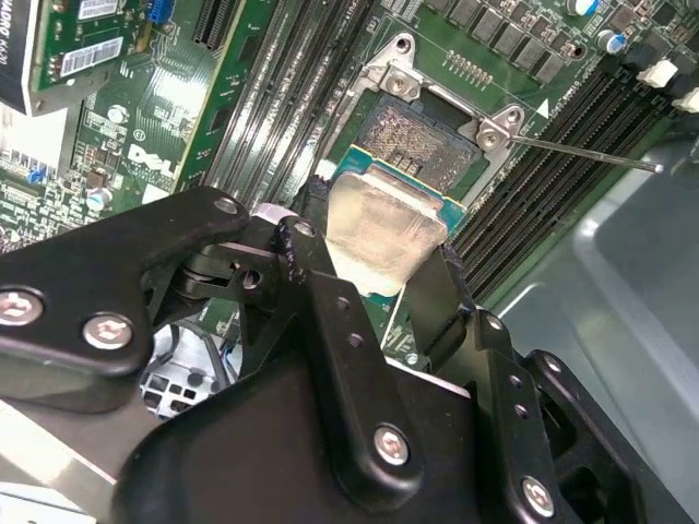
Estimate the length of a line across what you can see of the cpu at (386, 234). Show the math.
True span: about 4.0 cm
Edges: (328, 201), (425, 257)
Span in the image = sqrt((425 - 328)^2 + (257 - 201)^2) = 112 px
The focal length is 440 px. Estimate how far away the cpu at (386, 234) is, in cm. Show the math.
Depth = focal length * true span / span in the image = 440 * 4.0 / 112 = 15.7 cm
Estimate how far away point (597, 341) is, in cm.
17.7
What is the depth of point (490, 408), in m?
0.08
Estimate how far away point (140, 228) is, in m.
0.08
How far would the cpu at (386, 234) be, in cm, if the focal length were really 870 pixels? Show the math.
Depth = focal length * true span / span in the image = 870 * 4.0 / 112 = 31.1 cm
